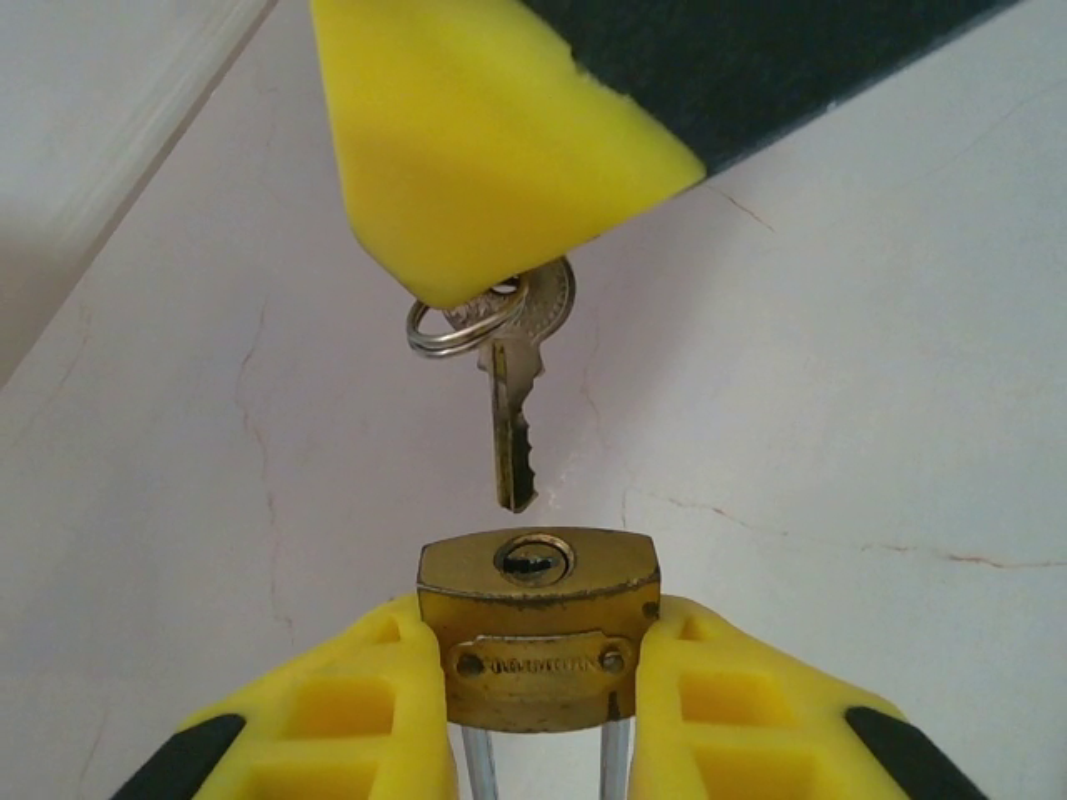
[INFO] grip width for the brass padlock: 27 mm.
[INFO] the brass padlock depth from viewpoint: 80 mm.
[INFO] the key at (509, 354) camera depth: 79 mm.
